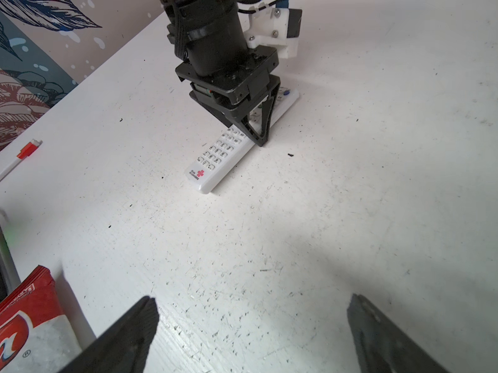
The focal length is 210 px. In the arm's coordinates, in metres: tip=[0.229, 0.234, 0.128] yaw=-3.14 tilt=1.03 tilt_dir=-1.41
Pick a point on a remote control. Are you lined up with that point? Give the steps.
Remote control: pixel (213, 163)
Spot straight below the gripper: (284, 313)
Error right in the image ≈ -0.071 m
Error up in the image ≈ 0.152 m
Image right, in the arm's axes = (cos(yaw), sin(yaw)) = (cos(-3.14), sin(-3.14)) = (-1.000, -0.002)
Image up, in the arm's axes = (-sin(yaw), cos(yaw)) = (0.002, -1.000)
Move = error right × image right + error up × image up = -0.071 × (-1.000, -0.002) + 0.152 × (0.002, -1.000) = (0.071, -0.152) m
Goal = tip + move = (0.229, 0.234) + (0.071, -0.152) = (0.300, 0.082) m
Length of the move = √(0.071² + (-0.152)²) = 0.168 m
Lined up (within 0.02 m)? 0.168 ≥ 0.02, so no
